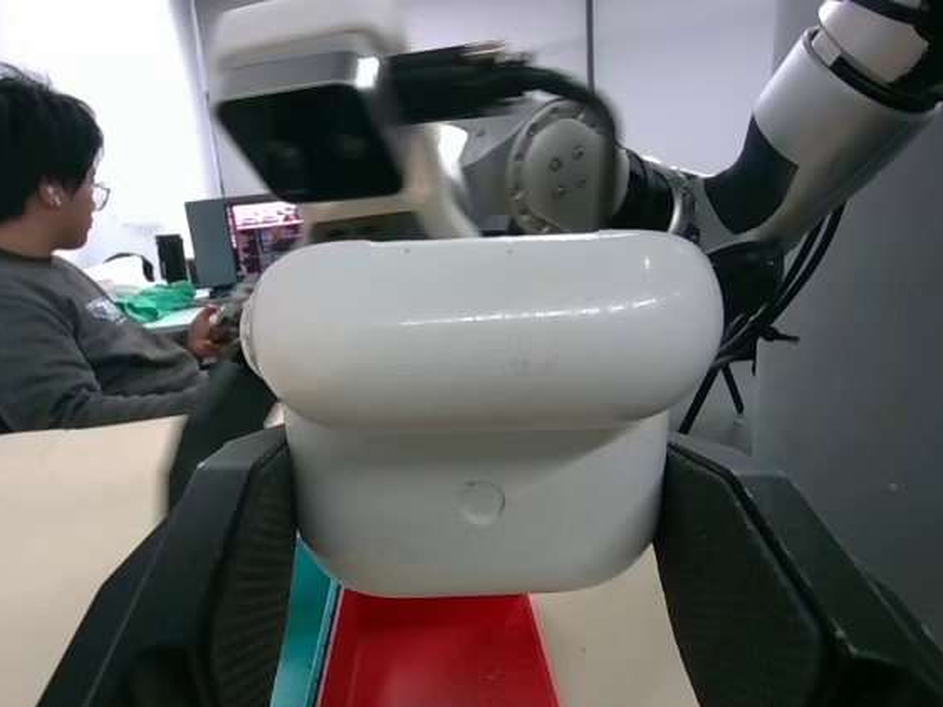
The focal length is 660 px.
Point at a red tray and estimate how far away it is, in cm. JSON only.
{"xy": [437, 692], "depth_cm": 26.8}
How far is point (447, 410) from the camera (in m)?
0.078
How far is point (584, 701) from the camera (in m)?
0.266
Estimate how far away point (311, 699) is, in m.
0.229
